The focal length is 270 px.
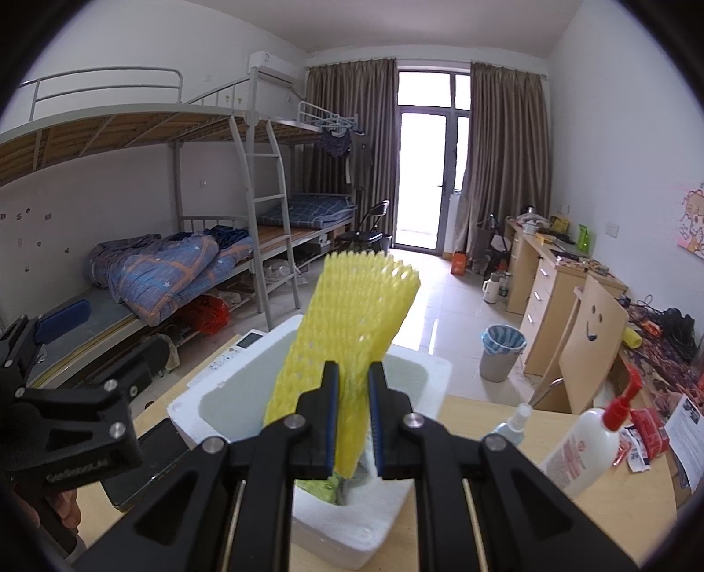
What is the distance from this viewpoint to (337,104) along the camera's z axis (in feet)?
9.844

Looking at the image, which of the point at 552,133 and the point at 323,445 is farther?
the point at 552,133

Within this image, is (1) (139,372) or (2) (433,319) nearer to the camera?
(1) (139,372)

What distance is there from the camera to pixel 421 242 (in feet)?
11.699

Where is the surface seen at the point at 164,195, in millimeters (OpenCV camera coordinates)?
(-1643, -919, 1815)

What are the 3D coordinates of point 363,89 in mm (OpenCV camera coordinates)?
(145, -2768, 2745)

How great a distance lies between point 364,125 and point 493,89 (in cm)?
176.5

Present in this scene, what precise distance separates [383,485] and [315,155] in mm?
3967

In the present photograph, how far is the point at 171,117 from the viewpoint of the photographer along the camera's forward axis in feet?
3.212

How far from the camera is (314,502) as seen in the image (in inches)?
4.43

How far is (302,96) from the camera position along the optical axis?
9.899 feet

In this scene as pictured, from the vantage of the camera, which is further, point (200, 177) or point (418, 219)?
point (418, 219)

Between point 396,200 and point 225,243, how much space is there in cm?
242.5

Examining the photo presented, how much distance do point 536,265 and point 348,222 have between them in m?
2.237

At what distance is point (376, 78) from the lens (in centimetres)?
264.4

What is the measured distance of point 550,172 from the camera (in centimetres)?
231.4

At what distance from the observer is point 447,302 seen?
92.25 inches
